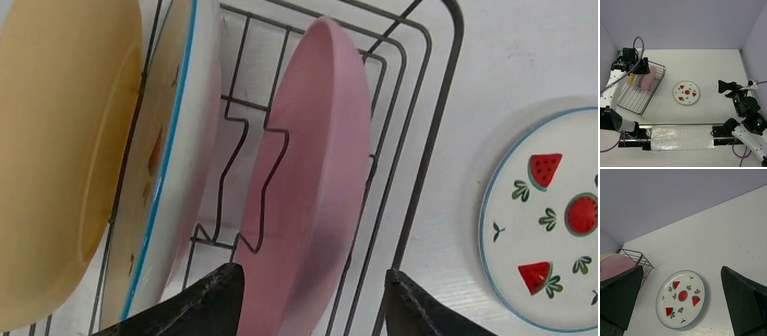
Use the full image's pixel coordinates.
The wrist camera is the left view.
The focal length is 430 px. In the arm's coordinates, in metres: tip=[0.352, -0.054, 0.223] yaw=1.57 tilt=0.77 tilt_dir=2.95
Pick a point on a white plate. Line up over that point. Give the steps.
White plate: at (182, 138)
Spot straight below the gripper: (305, 267)
Gap right in the picture ≈ -0.043 m
Gap up in the picture ≈ 0.047 m
Picture right, in the arm's axes = (cos(yaw), sin(yaw)) = (cos(1.57), sin(1.57)) = (0.001, 1.000)
Picture up, in the arm's axes = (-sin(yaw), cos(yaw)) = (-1.000, 0.001)
Move = gap right × picture right + gap up × picture up = -0.043 × (0.001, 1.000) + 0.047 × (-1.000, 0.001) = (-0.047, -0.043) m
Target = tip + move = (0.352, -0.054) + (-0.047, -0.043) = (0.305, -0.097) m
Length of the move = √((-0.047)² + (-0.043)²) = 0.064 m
Already lined up (within 0.02 m)? 0.064 ≥ 0.02, so no
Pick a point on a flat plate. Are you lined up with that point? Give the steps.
Flat plate: at (580, 220)
Spot straight below the gripper: (305, 267)
Gap right in the picture ≈ 0.279 m
Gap up in the picture ≈ -0.005 m, after correcting for the viewing angle (in raw pixels, the point is above the landing spot)
Picture right, in the arm's axes = (cos(yaw), sin(yaw)) = (cos(1.57), sin(1.57)) = (0.001, 1.000)
Picture up, in the arm's axes = (-sin(yaw), cos(yaw)) = (-1.000, 0.001)
Move = gap right × picture right + gap up × picture up = 0.279 × (0.001, 1.000) + (-0.005) × (-1.000, 0.001) = (0.005, 0.279) m
Target = tip + move = (0.352, -0.054) + (0.005, 0.279) = (0.357, 0.225) m
Length of the move = √(0.005² + 0.279²) = 0.279 m
Lined up (within 0.02 m)? 0.279 ≥ 0.02, so no
